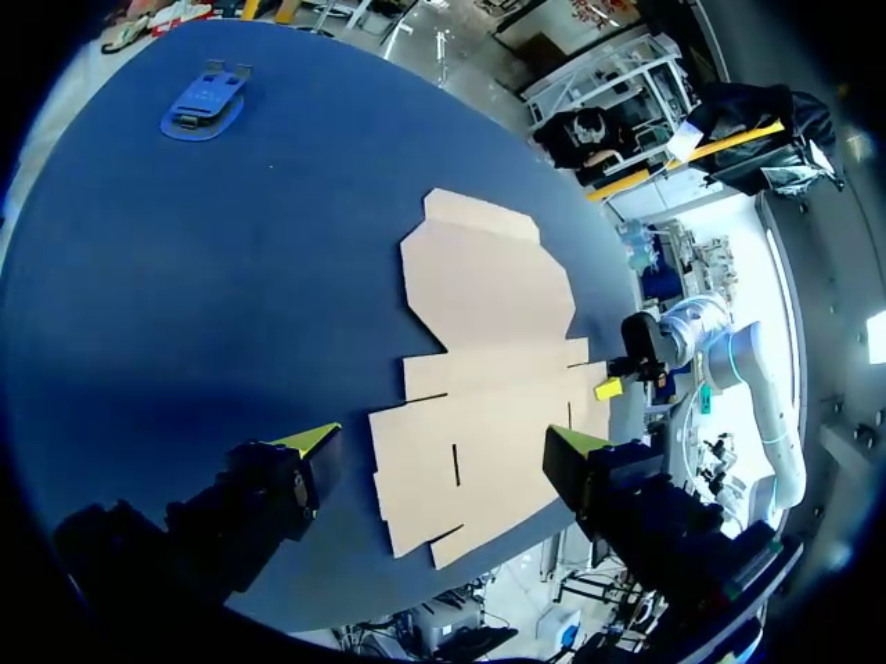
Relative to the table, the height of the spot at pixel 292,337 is 0.0in.
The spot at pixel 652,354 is 4.3in above the table.
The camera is 8.4in above the table.
